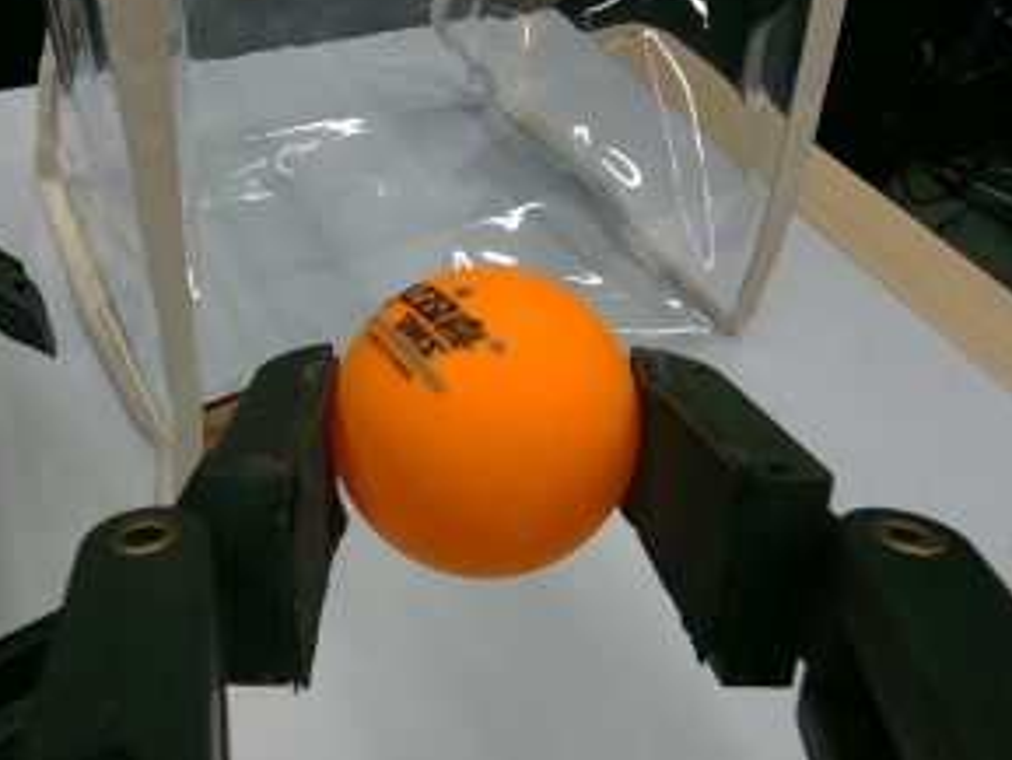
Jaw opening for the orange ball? 32 mm.
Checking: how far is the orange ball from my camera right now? 69 mm.
